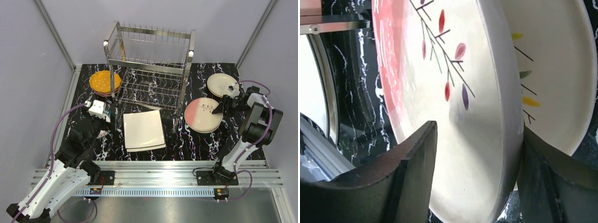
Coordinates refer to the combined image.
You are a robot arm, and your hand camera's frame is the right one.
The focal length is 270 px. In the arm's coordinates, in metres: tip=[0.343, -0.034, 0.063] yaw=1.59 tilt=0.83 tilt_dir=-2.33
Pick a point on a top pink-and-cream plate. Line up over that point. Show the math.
Top pink-and-cream plate: pixel (453, 30)
Where the gripper would land: (473, 127)
Offset right in the image ≈ -0.014 m
Offset up in the image ≈ 0.053 m
Image right, in the arm's axes = (cos(yaw), sin(yaw)) = (cos(1.59), sin(1.59)) = (-0.019, 1.000)
Image up, in the arm's axes = (-sin(yaw), cos(yaw)) = (-1.000, -0.019)
Move = offset right × image right + offset up × image up = -0.014 × (-0.019, 1.000) + 0.053 × (-1.000, -0.019) = (-0.053, -0.015) m
Goal = tip + move = (0.343, -0.034) + (-0.053, -0.015) = (0.290, -0.049) m
Length of the move = √((-0.053)² + (-0.015)²) = 0.055 m
Lined up before moving (within 0.02 m)? 0.055 ≥ 0.02, so no
